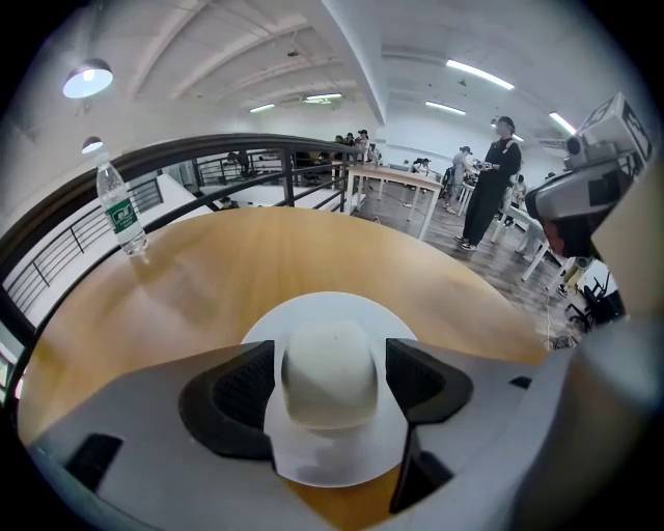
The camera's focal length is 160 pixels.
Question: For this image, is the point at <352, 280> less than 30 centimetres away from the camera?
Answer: Yes

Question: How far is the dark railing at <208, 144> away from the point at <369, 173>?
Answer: About 144.1 centimetres, straight-line.

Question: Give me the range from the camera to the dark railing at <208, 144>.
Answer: Depth: 40.3 centimetres.

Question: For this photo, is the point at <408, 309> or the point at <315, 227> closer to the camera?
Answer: The point at <408, 309> is nearer.

